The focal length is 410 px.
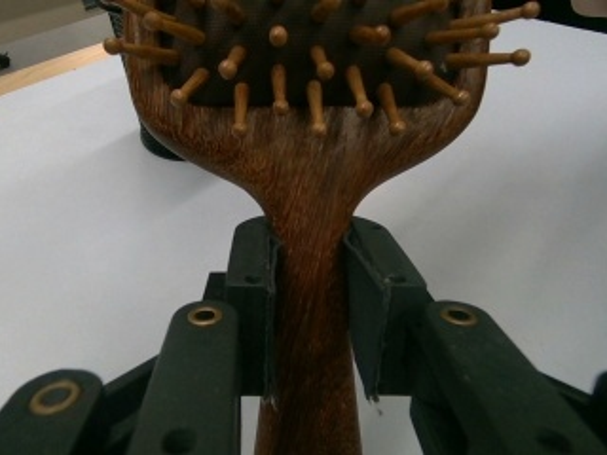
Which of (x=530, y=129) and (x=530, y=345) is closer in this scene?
(x=530, y=345)

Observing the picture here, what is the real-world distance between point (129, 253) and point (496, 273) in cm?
19.1

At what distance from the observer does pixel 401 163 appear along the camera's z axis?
88 mm

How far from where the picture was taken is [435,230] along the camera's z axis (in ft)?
0.777

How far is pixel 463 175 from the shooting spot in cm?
27.3

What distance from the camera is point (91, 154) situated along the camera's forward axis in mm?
279

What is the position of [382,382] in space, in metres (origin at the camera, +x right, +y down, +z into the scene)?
(0.014, 0.027, 0.074)

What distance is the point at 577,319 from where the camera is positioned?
19.9 cm

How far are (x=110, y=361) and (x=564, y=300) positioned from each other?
0.211 meters

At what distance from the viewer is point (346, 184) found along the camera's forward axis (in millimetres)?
85

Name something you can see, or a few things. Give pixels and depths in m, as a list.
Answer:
- brush (310,275): 0.082 m

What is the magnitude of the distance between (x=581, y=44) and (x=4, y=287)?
1.695 ft

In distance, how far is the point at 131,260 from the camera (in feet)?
0.699

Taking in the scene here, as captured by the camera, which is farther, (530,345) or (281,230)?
(530,345)

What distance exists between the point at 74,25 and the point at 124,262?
2171 millimetres

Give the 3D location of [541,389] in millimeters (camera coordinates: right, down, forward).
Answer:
(30, 20, 55)

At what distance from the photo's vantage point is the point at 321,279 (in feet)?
0.271

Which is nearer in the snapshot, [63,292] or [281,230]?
[281,230]
